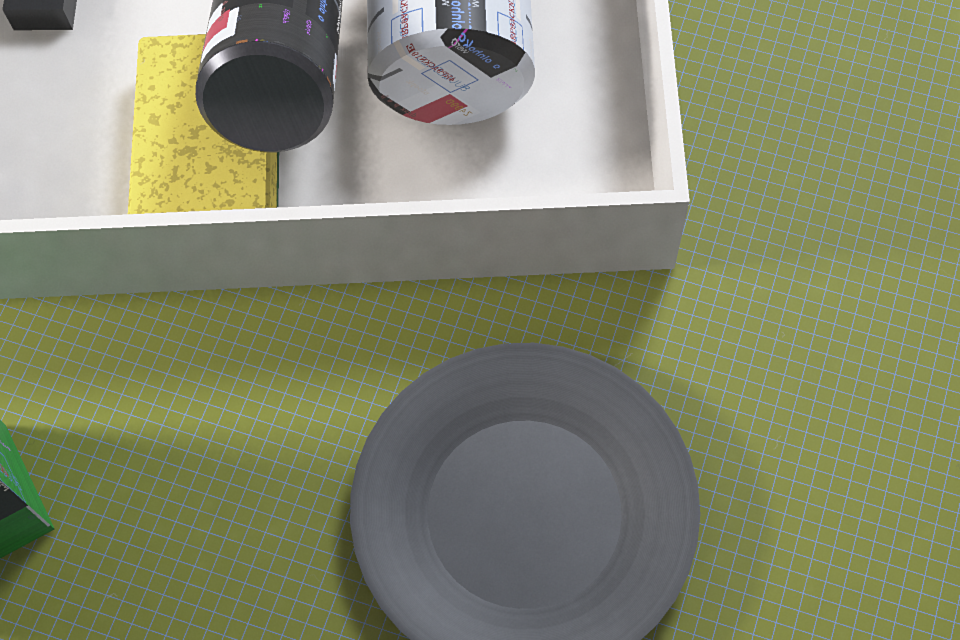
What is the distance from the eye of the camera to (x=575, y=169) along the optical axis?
2.585 ft

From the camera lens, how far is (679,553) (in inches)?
27.09

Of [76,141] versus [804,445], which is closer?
[804,445]

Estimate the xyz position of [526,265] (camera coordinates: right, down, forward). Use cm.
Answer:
(2.4, -2.8, 75.6)

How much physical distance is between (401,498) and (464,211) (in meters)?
0.143

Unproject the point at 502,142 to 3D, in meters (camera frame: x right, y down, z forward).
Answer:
(0.012, -0.097, 0.796)

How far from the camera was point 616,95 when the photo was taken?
2.644ft

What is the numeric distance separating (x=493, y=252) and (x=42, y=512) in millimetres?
257

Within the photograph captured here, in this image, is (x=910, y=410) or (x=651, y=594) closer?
(x=651, y=594)

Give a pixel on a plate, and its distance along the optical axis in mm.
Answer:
(524, 501), 713 mm

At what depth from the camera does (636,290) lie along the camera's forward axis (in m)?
0.761

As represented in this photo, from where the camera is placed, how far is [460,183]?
30.95 inches

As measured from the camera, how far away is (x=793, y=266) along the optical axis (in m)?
0.765

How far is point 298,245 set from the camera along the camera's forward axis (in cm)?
72.4

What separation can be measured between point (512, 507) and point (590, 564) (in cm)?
4.7

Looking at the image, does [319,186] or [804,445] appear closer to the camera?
[804,445]

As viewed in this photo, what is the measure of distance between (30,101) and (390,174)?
0.210 metres

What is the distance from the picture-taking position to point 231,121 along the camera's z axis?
70.3 cm
